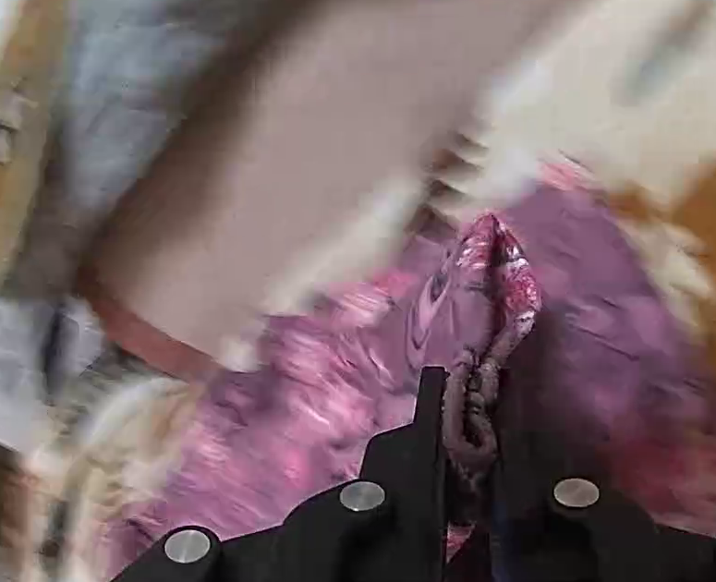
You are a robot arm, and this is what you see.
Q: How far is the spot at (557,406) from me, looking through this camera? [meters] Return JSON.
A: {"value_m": 0.165}
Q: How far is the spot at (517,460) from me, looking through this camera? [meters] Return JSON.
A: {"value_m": 0.088}
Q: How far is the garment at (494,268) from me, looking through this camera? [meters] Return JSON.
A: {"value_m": 0.154}
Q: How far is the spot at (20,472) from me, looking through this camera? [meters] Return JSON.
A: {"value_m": 0.744}
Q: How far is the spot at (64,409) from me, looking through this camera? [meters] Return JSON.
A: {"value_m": 0.591}
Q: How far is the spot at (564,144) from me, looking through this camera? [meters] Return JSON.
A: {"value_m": 0.240}
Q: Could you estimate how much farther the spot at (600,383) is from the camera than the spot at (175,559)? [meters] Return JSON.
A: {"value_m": 0.085}
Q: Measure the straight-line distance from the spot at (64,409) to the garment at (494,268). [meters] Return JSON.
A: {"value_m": 0.599}
